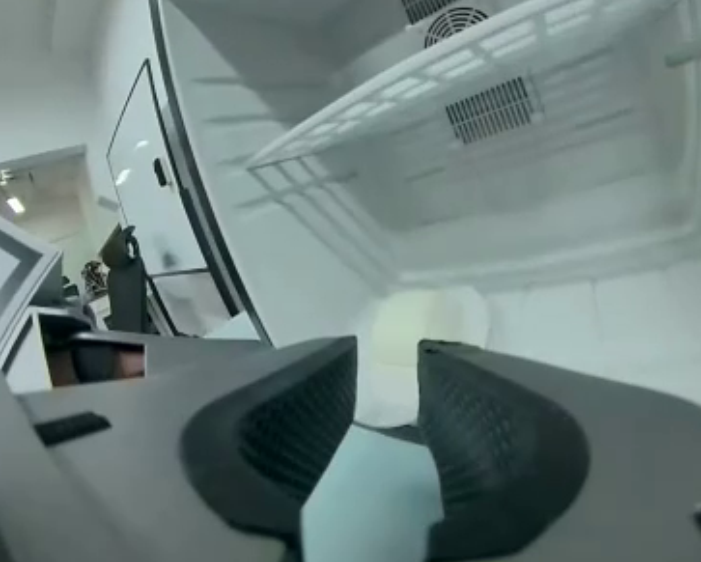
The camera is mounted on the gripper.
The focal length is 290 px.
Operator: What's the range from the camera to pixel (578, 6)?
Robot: Around 0.07 metres.
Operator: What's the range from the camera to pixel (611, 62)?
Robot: Around 0.14 metres.
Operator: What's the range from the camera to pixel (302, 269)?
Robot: Around 0.28 metres.
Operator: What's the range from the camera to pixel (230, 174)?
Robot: Around 0.23 metres.
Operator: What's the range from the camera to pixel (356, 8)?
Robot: Around 0.25 metres.
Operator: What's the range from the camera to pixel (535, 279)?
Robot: Around 0.27 metres.
